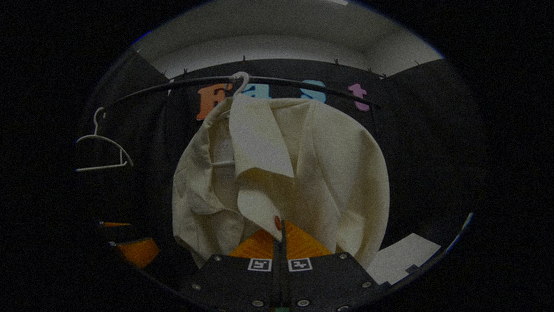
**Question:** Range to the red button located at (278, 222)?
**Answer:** That's 125 millimeters.

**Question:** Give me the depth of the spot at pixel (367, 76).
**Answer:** Approximately 872 millimeters.

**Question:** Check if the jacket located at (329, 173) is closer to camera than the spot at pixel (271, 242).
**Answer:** no

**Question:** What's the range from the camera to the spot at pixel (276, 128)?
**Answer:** The spot at pixel (276, 128) sits about 174 millimeters away.

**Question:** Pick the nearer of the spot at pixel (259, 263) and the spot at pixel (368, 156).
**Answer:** Pretty sure it's the spot at pixel (259, 263).

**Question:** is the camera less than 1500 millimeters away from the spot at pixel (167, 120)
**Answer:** yes

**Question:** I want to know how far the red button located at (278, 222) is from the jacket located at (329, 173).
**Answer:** They're about 76 millimeters apart.

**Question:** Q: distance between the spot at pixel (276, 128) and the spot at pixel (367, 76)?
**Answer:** Somewhere around 1385 millimeters.

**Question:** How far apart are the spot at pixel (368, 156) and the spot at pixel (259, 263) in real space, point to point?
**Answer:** Just about 151 millimeters.

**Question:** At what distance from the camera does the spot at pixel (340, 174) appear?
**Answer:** 130 millimeters from the camera.

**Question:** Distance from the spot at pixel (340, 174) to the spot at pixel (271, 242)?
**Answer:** Just about 98 millimeters.

